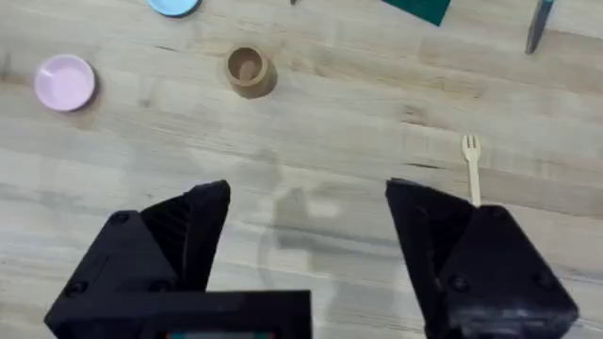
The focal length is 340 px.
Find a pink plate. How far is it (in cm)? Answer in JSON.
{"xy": [64, 82], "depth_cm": 47.8}
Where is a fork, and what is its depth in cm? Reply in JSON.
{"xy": [471, 169], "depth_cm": 49.2}
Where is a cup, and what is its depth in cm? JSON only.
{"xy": [247, 70], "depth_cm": 46.7}
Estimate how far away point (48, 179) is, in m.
0.469
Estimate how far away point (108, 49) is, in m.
0.489
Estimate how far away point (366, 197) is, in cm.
48.7
